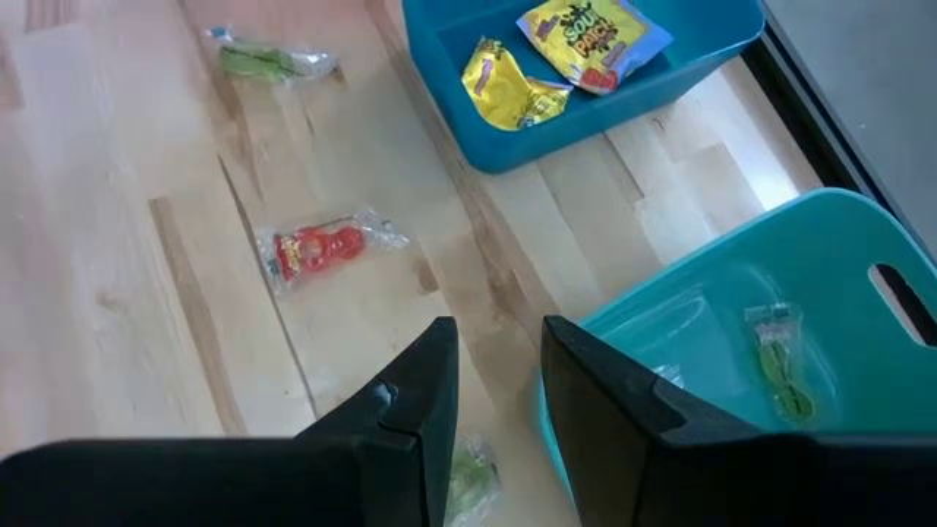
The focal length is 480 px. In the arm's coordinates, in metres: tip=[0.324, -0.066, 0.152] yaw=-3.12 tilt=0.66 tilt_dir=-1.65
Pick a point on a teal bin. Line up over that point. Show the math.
Teal bin: at (801, 256)
Spot straight below the gripper: (464, 380)
Gap right in the image ≈ 0.190 m
Gap up in the image ≈ 0.067 m
Image right, in the arm's axes = (cos(yaw), sin(yaw)) = (cos(-3.12), sin(-3.12)) = (-1.000, -0.022)
Image up, in the arm's axes = (-sin(yaw), cos(yaw)) = (0.022, -1.000)
Move = gap right × image right + gap up × image up = 0.190 × (-1.000, -0.022) + 0.067 × (0.022, -1.000) = (-0.189, -0.071) m
Target = tip + move = (0.324, -0.066) + (-0.189, -0.071) = (0.135, -0.137) m
Distance to move = √((-0.189)² + (-0.071)²) = 0.202 m
Already lined up (within 0.02 m)? 0.202 ≥ 0.02, so no
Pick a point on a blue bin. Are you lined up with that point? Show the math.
Blue bin: at (713, 27)
Spot straight below the gripper: (464, 380)
Gap right in the image ≈ 0.152 m
Gap up in the image ≈ 0.211 m
Image right, in the arm's axes = (cos(yaw), sin(yaw)) = (cos(-3.12), sin(-3.12)) = (-1.000, -0.022)
Image up, in the arm's axes = (-sin(yaw), cos(yaw)) = (0.022, -1.000)
Move = gap right × image right + gap up × image up = 0.152 × (-1.000, -0.022) + 0.211 × (0.022, -1.000) = (-0.147, -0.214) m
Target = tip + move = (0.324, -0.066) + (-0.147, -0.214) = (0.177, -0.280) m
Distance to move = √((-0.147)² + (-0.214)²) = 0.260 m
Lined up (within 0.02 m)? 0.260 ≥ 0.02, so no
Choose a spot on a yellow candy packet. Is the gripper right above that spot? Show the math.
Yellow candy packet: at (519, 101)
Spot straight below the gripper: (464, 380)
Gap right in the image ≈ 0.032 m
Gap up in the image ≈ 0.162 m
Image right, in the arm's axes = (cos(yaw), sin(yaw)) = (cos(-3.12), sin(-3.12)) = (-1.000, -0.022)
Image up, in the arm's axes = (-sin(yaw), cos(yaw)) = (0.022, -1.000)
Move = gap right × image right + gap up × image up = 0.032 × (-1.000, -0.022) + 0.162 × (0.022, -1.000) = (-0.028, -0.163) m
Target = tip + move = (0.324, -0.066) + (-0.028, -0.163) = (0.296, -0.229) m
Distance to move = √((-0.028)² + (-0.163)²) = 0.165 m
Lined up (within 0.02 m)? 0.165 ≥ 0.02, so no
